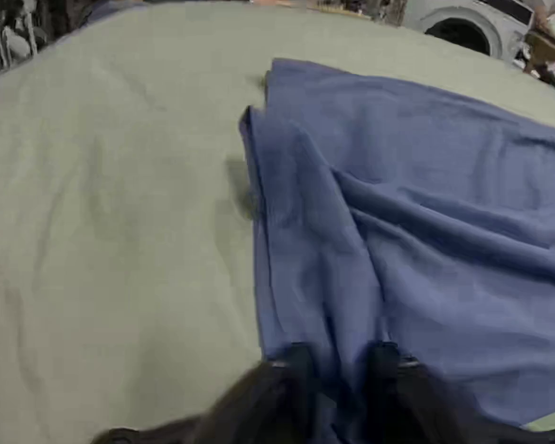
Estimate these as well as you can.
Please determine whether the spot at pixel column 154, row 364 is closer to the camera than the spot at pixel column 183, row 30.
Yes.
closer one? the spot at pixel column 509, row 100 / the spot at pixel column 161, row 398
spot at pixel column 161, row 398
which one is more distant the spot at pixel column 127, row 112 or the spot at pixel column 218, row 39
spot at pixel column 218, row 39
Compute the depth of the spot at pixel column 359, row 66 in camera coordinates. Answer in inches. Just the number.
10.9
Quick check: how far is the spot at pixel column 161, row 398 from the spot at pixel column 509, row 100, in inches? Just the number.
21.6
